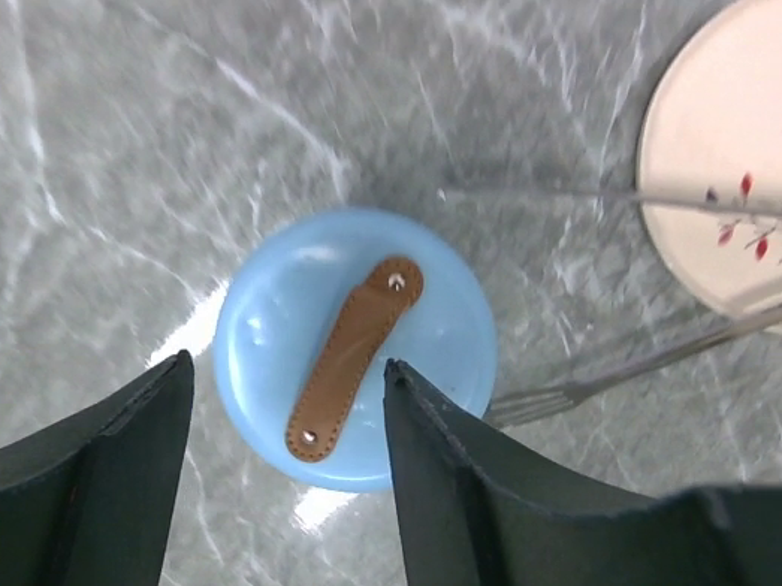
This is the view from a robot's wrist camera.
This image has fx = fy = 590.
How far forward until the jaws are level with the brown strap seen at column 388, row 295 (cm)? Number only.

5.1

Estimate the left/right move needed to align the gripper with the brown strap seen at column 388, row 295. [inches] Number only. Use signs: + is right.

+1.3

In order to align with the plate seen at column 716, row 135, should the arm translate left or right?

right

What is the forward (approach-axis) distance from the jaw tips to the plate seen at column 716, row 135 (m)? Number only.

0.217

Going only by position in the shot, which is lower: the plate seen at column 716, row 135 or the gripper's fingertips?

the gripper's fingertips

